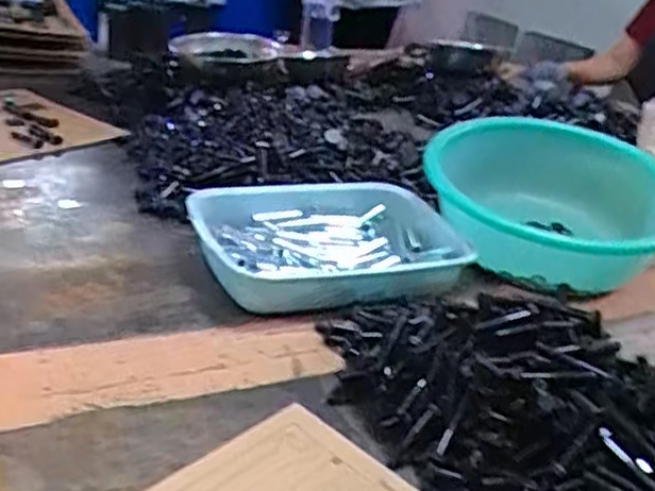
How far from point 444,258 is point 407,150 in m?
0.576

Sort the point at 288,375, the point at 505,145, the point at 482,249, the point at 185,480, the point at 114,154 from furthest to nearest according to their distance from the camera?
the point at 114,154 > the point at 505,145 > the point at 482,249 > the point at 288,375 > the point at 185,480

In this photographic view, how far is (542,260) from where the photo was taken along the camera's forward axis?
92.9 centimetres

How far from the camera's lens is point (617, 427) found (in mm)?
560

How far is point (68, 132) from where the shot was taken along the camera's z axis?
1316 mm

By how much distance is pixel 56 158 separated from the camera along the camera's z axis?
1.249m

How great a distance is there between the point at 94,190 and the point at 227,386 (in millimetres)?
542

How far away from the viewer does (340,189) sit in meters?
1.033

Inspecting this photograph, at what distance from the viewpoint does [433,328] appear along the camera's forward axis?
2.235 feet

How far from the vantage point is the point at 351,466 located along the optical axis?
579 millimetres

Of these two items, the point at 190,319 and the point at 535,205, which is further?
the point at 535,205

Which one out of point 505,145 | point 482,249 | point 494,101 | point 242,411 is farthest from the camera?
point 494,101

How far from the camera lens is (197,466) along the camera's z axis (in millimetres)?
551

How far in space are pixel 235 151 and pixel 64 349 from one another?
0.466 metres

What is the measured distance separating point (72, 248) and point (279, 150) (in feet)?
1.086

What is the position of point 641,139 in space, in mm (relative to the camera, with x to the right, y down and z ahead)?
(542, -183, 1289)

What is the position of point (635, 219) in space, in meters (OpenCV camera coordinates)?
(0.458, -0.039, 1.112)

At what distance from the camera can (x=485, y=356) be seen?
0.624 metres

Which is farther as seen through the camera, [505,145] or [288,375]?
[505,145]

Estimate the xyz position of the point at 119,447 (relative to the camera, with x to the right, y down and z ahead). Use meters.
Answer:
(-0.168, 0.164, 0.604)

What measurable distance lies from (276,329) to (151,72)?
930 mm

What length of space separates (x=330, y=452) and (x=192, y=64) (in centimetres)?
102.1

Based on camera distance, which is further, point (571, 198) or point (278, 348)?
point (571, 198)
